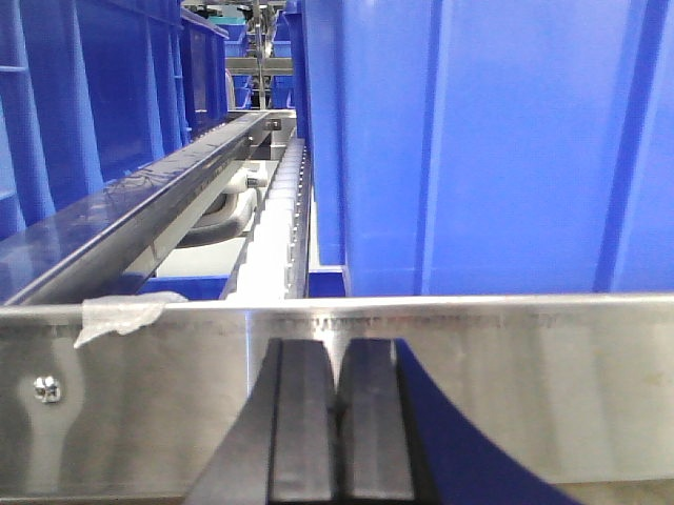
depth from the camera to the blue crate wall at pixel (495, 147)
19.1 cm

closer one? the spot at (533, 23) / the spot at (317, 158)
the spot at (533, 23)

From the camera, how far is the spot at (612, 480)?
18.9 cm

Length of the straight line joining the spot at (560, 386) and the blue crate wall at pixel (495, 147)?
8.9 cm

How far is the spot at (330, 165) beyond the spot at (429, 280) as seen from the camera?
3.3 cm

